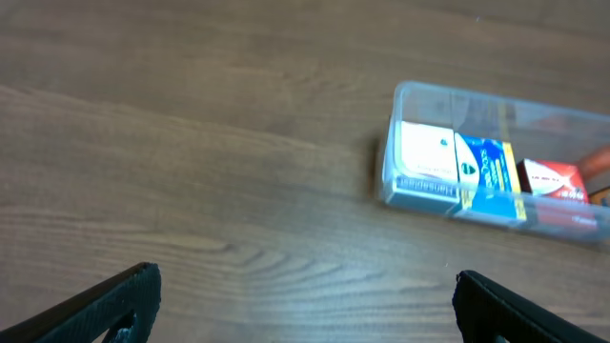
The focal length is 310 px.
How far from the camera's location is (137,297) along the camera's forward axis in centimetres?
8.3

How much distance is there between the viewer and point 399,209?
40.0cm

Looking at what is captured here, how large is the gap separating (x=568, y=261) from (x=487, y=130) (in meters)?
0.193

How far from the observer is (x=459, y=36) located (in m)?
0.576

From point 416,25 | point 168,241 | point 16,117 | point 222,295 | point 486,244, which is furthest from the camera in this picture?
point 416,25

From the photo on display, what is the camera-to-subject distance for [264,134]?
435mm

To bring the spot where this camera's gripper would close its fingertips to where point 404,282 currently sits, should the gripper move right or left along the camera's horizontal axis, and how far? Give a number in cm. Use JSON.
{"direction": "right", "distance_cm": 11.5}

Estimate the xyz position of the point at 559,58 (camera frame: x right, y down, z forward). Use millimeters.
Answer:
(474, -213, 571)

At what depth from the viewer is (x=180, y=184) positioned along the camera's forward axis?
15.35 inches

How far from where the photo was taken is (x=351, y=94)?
485 millimetres

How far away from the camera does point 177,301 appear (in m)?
0.327

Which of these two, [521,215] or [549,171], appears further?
[549,171]

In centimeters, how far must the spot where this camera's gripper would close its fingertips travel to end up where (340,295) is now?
27.3

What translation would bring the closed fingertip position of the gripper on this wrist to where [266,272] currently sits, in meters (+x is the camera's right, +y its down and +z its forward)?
(-0.044, 0.080, 0.254)

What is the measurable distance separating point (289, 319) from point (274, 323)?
0.016m

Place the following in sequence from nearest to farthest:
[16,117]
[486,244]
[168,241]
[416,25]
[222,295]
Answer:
[222,295] → [168,241] → [486,244] → [16,117] → [416,25]

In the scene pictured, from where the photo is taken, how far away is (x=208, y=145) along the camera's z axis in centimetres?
42.0

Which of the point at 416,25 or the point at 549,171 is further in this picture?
the point at 416,25

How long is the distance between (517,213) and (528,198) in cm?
4.3

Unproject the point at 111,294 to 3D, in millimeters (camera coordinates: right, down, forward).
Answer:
(-45, 29, 71)

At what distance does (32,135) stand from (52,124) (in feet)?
0.087

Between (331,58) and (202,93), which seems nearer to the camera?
(202,93)

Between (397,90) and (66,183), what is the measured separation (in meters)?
0.419

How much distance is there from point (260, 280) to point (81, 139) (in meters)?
0.304

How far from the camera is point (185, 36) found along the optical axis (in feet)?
1.689

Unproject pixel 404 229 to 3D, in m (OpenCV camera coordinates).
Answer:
(0.124, 0.071, 0.388)

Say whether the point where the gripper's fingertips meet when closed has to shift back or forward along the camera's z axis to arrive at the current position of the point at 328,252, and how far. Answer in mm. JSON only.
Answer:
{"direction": "forward", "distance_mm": 271}
